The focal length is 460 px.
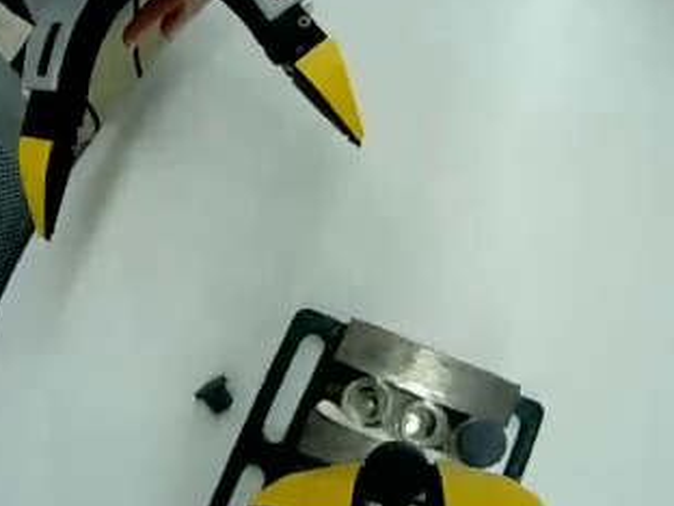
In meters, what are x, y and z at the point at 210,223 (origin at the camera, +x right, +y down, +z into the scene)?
(-0.070, -0.016, 0.248)

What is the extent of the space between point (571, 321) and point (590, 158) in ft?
0.372

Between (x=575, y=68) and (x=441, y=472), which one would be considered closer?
(x=441, y=472)

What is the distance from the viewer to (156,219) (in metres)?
0.250

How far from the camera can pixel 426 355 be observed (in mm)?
183

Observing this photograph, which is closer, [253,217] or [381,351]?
[381,351]

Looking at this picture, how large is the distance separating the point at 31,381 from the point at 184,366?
0.336 ft

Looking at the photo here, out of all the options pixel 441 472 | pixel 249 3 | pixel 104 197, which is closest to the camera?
pixel 441 472

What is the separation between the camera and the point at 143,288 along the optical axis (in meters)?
0.235

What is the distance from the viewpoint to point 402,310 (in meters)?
0.230

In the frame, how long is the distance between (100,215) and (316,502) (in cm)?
22.8

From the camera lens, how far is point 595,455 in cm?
19.9

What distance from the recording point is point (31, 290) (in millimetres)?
235

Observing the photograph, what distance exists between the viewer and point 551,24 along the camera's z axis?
1.018 ft

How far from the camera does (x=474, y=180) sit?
0.842 ft

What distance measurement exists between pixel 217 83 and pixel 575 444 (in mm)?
307

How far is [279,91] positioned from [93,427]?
22.8 cm

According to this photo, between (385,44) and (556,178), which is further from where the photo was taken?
(385,44)

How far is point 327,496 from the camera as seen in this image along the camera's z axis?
8.9cm

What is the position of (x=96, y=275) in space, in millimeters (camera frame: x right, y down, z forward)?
(-139, 13, 238)

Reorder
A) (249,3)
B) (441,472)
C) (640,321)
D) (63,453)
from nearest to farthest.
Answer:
(441,472) < (249,3) < (63,453) < (640,321)

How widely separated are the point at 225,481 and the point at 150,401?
0.185ft

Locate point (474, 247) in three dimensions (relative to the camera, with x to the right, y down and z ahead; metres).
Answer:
(0.075, -0.003, 0.242)
